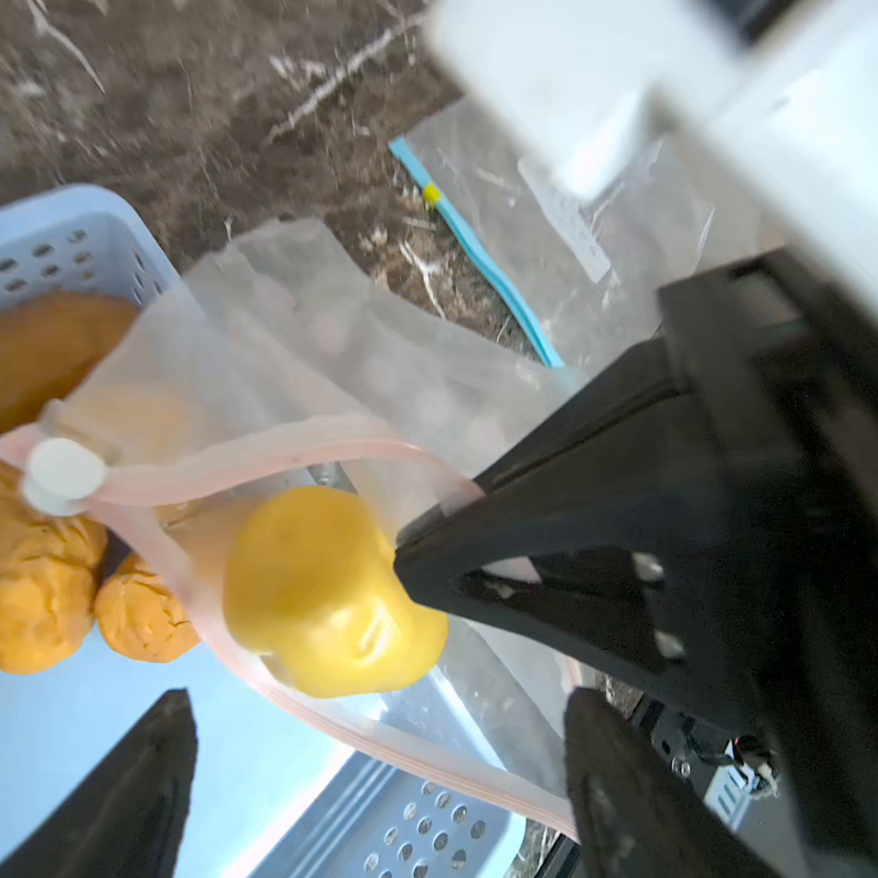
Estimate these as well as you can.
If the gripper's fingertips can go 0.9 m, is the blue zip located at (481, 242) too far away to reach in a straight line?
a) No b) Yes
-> a)
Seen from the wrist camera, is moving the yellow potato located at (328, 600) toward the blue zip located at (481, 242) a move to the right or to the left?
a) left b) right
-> b)
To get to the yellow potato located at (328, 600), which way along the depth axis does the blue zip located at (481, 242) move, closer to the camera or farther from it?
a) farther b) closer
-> b)
